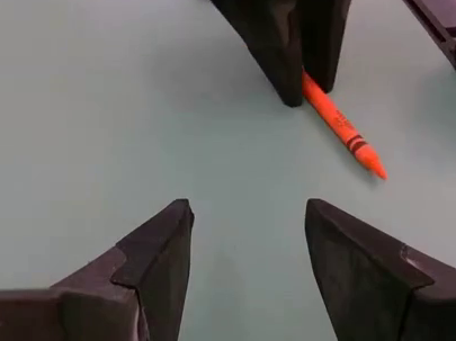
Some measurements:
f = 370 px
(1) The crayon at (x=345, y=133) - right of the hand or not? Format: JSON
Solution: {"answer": true}
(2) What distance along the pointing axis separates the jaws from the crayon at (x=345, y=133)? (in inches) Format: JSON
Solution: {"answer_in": 3.2}
